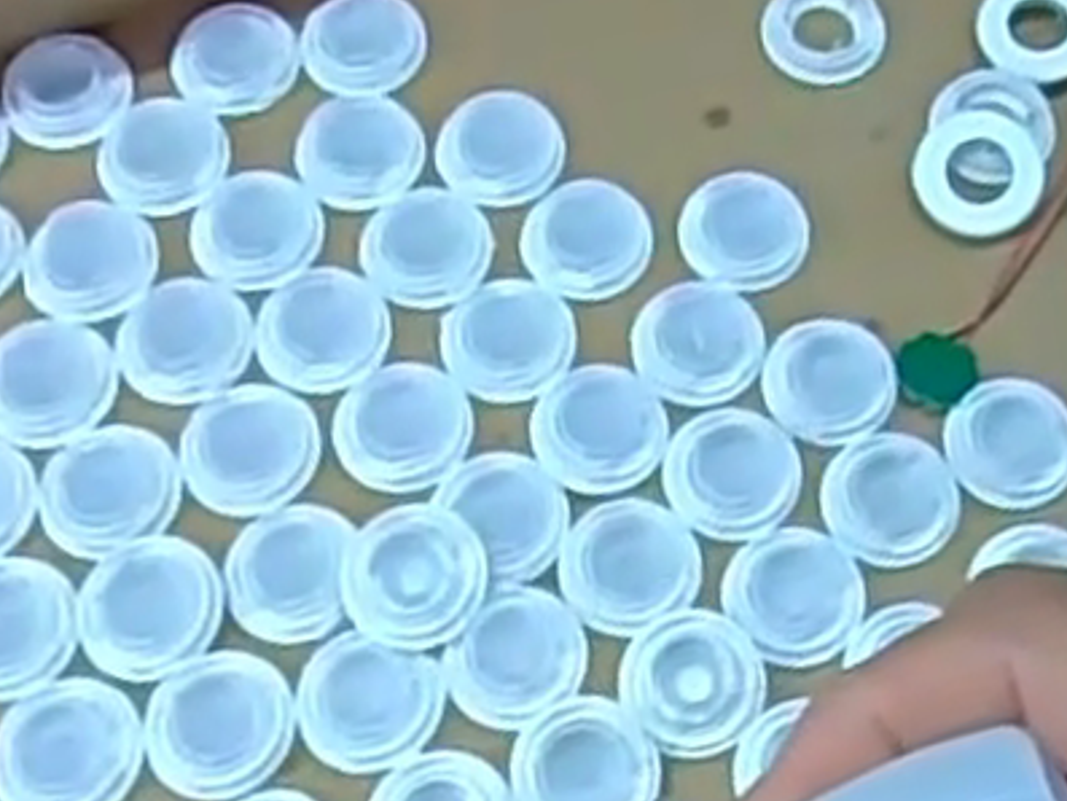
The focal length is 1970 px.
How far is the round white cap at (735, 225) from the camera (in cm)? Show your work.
Edge pixels: (675, 230), (811, 230)
Physical size ≈ 2.4 cm
Size in the image = 811 − 675 = 136 px
Distance = focal length × physical size ÷ size in the image = 1970 × 2.4 ÷ 136 = 34.8 cm
